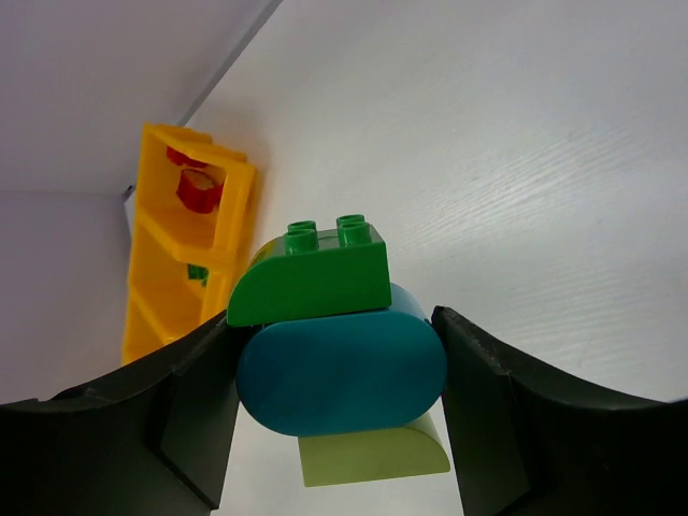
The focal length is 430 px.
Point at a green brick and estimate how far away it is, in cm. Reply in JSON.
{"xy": [309, 273], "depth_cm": 11.7}
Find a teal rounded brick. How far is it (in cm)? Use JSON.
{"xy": [359, 371], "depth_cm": 12.2}
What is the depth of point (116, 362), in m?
0.763
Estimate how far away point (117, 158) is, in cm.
72.1
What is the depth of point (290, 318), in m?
0.119
